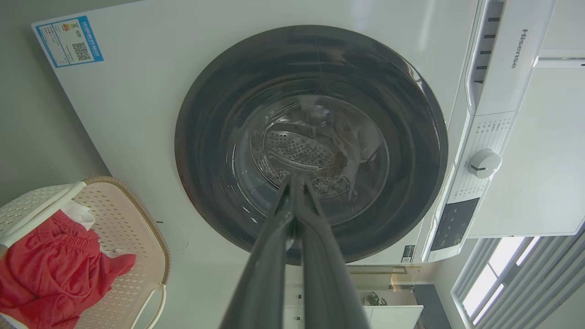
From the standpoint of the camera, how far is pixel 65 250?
360 mm

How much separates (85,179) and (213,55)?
27.5cm

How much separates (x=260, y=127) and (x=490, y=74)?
0.386 meters

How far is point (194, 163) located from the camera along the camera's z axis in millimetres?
408

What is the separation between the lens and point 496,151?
0.417 meters

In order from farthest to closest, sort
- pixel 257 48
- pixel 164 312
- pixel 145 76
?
1. pixel 164 312
2. pixel 145 76
3. pixel 257 48

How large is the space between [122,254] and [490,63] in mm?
776

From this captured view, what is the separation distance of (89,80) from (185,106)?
7.53 inches

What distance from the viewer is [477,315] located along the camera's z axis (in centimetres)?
188.3

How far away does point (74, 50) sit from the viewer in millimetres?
346

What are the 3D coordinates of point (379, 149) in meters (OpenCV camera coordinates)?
(0.153, -0.047, 0.394)

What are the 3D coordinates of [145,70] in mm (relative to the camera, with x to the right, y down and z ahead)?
(-243, -174, 356)

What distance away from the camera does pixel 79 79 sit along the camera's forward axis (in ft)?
1.220

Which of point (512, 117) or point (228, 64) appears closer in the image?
point (228, 64)

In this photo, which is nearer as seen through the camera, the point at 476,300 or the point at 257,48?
the point at 257,48

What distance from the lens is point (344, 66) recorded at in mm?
318

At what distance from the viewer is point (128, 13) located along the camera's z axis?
316mm

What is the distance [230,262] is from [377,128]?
51.1 cm

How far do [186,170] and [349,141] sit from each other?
31.0cm

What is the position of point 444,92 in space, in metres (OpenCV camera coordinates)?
(0.233, -0.128, 0.334)

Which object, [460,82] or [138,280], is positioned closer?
[460,82]

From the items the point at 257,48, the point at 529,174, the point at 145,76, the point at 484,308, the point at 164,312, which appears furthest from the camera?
the point at 484,308

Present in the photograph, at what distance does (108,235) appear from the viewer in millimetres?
446
